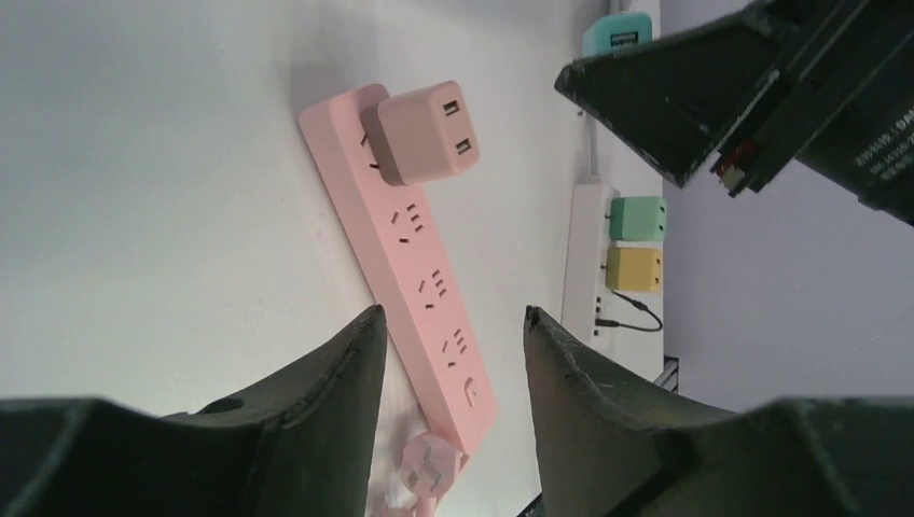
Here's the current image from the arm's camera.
When the pink power strip is moved to the plug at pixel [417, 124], is the motion up or down in the image? Answer in JSON. Answer: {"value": "up"}
If only the gripper can move, must it move right to line up with the plug? Answer in JSON. Answer: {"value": false}
Based on the image, should the gripper go left or right to retreat from the pink power strip? Answer in JSON. Answer: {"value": "right"}
